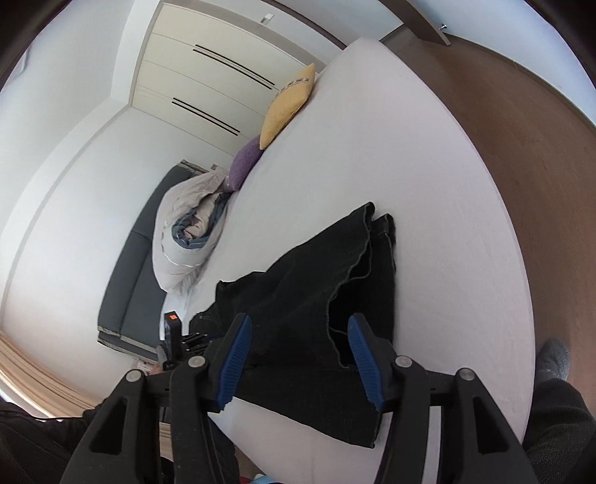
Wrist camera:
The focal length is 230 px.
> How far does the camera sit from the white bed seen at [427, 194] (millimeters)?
185mm
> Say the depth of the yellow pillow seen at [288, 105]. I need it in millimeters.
776mm
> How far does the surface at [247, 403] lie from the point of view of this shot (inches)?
11.0in
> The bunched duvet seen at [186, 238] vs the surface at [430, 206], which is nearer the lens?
the surface at [430, 206]
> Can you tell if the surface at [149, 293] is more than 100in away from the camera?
no
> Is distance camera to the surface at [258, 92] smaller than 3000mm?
yes
